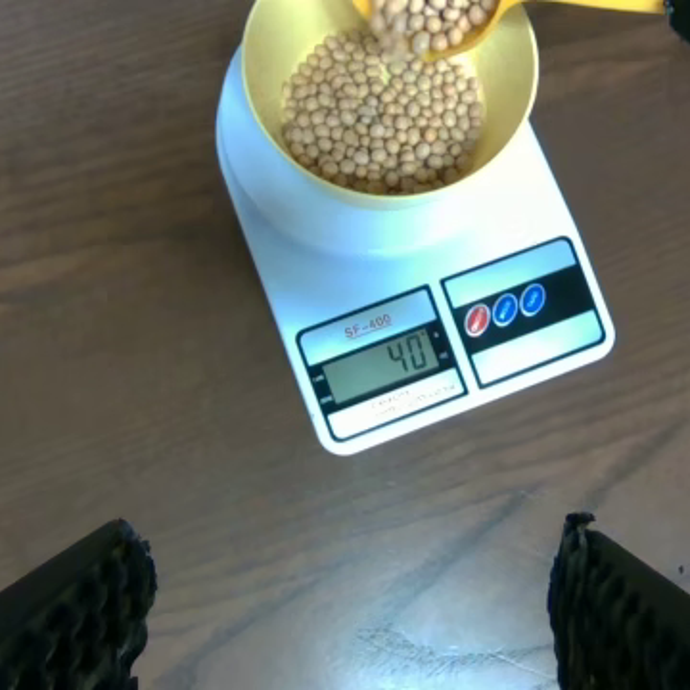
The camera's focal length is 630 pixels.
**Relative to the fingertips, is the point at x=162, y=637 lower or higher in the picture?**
lower

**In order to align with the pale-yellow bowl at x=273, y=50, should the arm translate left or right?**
left

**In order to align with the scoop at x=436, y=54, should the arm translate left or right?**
right

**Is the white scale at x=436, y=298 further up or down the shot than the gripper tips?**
up

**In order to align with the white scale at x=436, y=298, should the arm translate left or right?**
right

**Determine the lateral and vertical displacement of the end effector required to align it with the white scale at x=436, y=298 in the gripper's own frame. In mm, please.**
right by 37 millimetres and down by 37 millimetres

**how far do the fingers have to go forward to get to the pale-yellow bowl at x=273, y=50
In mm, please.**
~220 millimetres

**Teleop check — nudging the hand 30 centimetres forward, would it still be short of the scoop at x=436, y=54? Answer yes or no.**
no

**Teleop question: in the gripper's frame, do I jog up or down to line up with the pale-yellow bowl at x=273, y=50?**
up

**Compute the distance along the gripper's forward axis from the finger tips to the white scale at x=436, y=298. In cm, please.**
~20.4 centimetres

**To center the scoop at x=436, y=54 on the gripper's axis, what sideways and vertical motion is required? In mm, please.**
right by 29 millimetres and up by 68 millimetres

